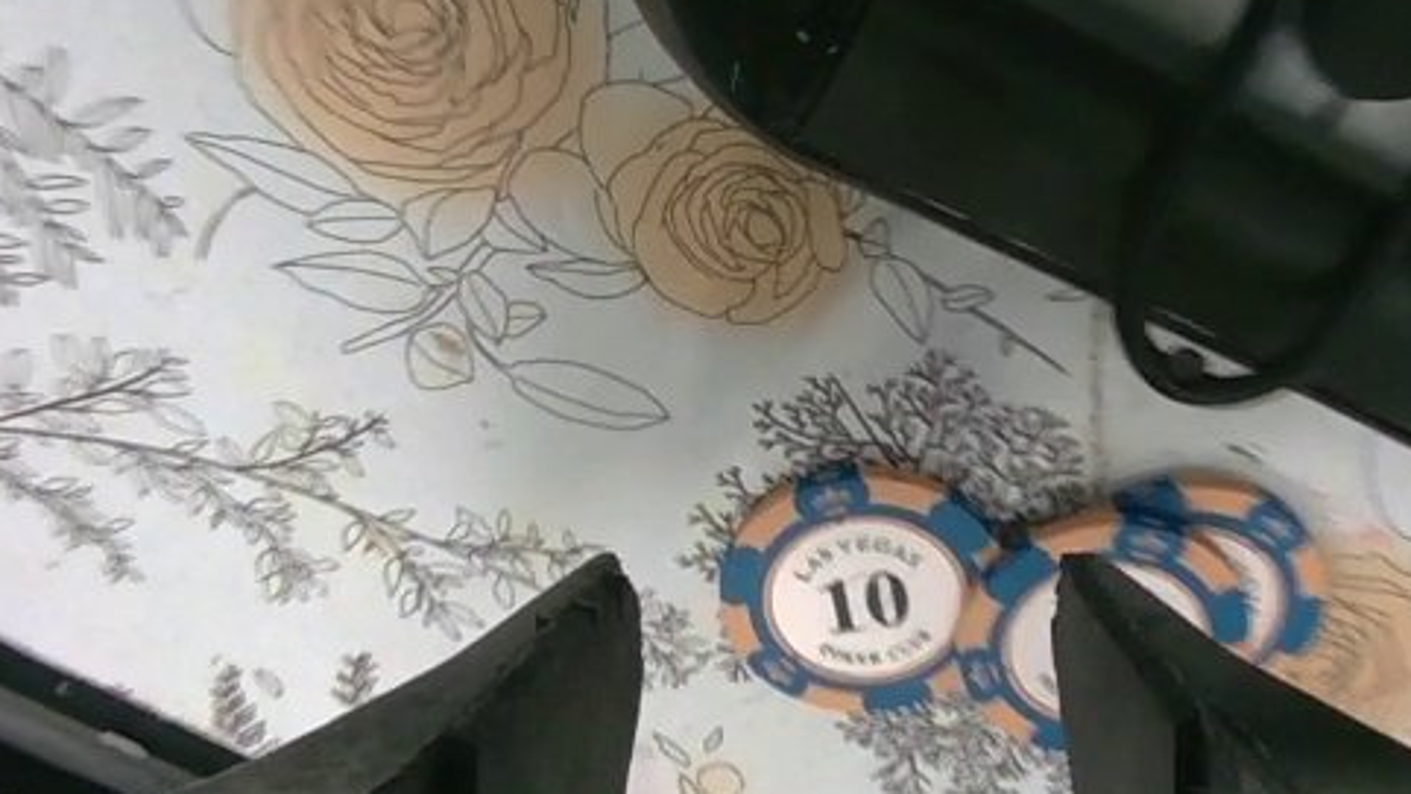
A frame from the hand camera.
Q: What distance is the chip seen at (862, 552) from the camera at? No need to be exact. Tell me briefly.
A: The range from the camera to the chip seen at (862, 552) is 17 centimeters.
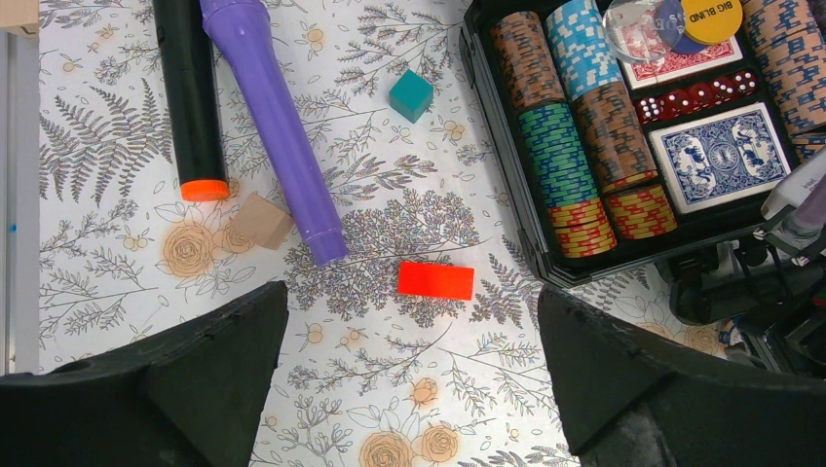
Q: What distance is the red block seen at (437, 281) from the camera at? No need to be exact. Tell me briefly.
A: The range from the camera to the red block seen at (437, 281) is 31 centimeters.
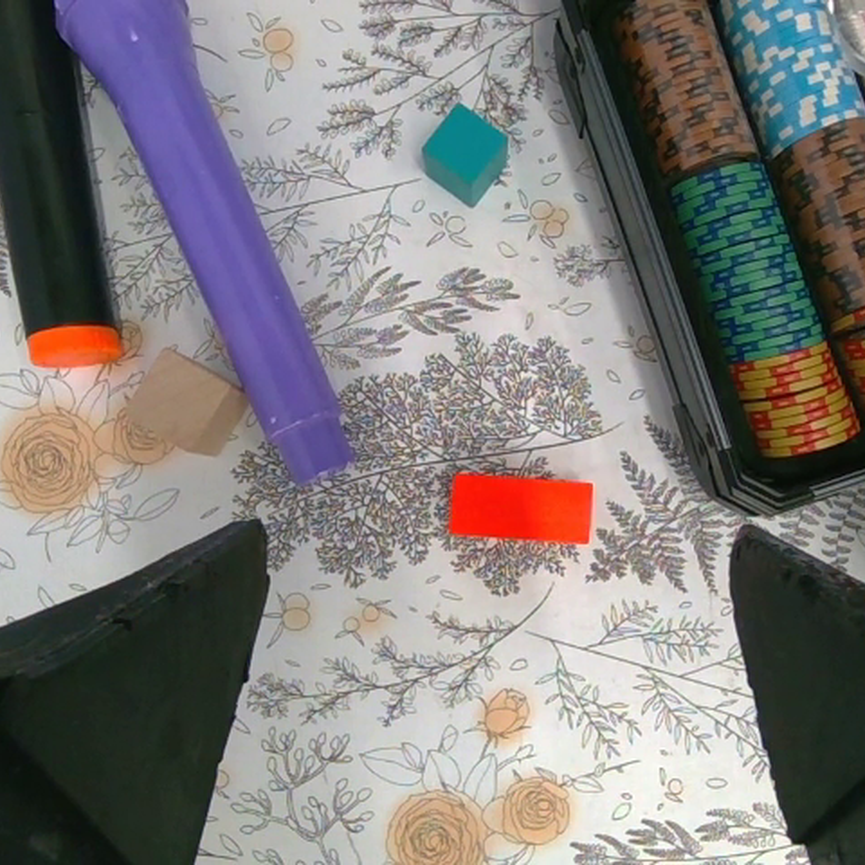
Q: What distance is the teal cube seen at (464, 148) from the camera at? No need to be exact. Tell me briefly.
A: The range from the camera to the teal cube seen at (464, 148) is 31 centimeters.
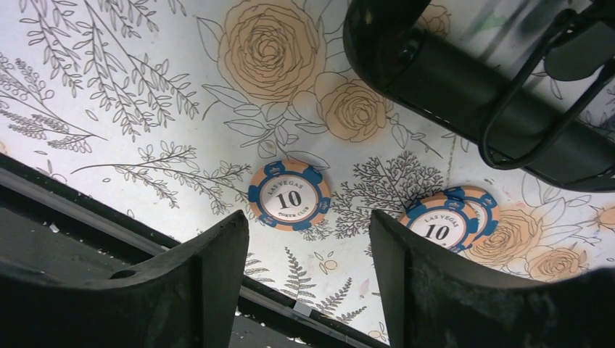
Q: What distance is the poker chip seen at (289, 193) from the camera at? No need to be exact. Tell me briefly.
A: The range from the camera to the poker chip seen at (289, 193) is 15 centimeters.
